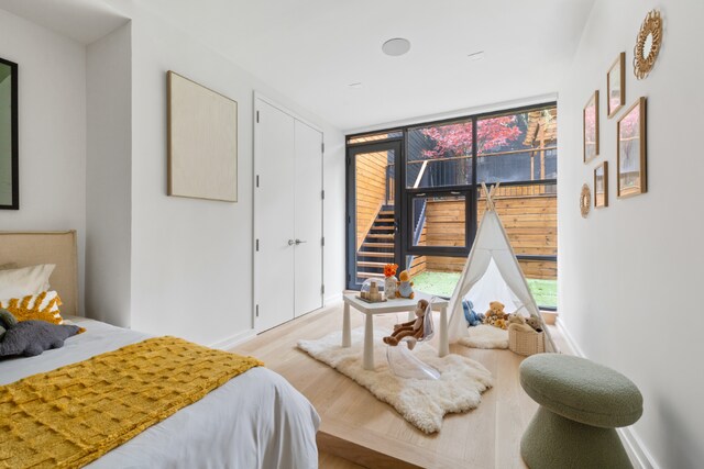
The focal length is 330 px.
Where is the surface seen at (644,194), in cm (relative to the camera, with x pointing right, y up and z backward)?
(128, 17, -142)

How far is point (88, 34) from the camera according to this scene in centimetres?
223

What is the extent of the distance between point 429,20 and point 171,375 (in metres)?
2.53

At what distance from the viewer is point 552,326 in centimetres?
335

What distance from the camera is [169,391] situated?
3.43ft

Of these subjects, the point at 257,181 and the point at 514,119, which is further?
the point at 514,119

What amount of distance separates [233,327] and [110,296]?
0.96 m

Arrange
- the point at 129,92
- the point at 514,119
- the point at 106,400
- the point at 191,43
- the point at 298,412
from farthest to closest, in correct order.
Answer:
the point at 514,119, the point at 191,43, the point at 129,92, the point at 298,412, the point at 106,400

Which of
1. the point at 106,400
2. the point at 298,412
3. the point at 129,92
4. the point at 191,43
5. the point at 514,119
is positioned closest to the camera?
the point at 106,400

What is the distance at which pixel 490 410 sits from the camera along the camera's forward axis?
6.06 feet

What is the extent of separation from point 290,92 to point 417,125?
1.73 meters

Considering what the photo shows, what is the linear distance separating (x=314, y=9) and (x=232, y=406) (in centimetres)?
232

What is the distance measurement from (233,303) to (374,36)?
7.97 feet

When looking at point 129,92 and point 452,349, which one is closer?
point 129,92

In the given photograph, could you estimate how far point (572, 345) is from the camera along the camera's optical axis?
2688mm

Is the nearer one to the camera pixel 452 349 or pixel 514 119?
pixel 452 349

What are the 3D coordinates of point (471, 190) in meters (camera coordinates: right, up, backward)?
(1.44, 0.53, -3.93)

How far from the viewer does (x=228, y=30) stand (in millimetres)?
2381

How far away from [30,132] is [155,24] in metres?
1.06

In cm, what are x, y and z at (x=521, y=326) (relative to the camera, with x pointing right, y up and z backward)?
(139, -76, -266)

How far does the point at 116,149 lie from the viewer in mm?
2172

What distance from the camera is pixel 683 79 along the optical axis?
1122 mm

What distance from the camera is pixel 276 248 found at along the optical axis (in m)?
3.36
